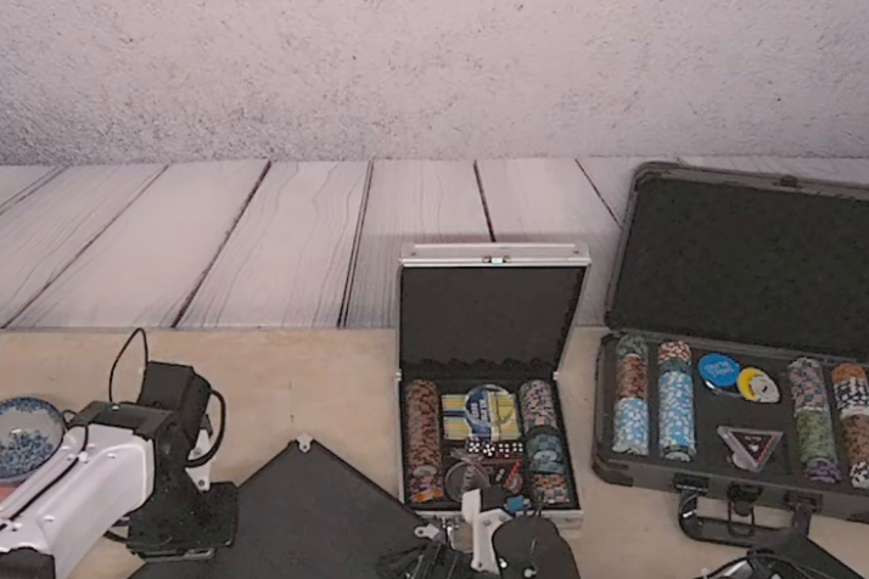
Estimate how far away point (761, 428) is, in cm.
106.6
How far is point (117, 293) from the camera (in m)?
1.240
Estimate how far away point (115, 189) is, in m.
1.101
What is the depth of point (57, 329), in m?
1.255
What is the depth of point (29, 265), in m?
1.188
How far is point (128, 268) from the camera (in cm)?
119.9
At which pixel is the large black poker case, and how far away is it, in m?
(750, 352), 1.126 m
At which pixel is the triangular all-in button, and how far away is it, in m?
(751, 449), 1.049 m
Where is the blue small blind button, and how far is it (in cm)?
(719, 371), 110.9 cm
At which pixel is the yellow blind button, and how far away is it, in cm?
(752, 383), 110.3 cm
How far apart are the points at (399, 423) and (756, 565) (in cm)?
54.3
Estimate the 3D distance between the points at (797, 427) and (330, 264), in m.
0.594
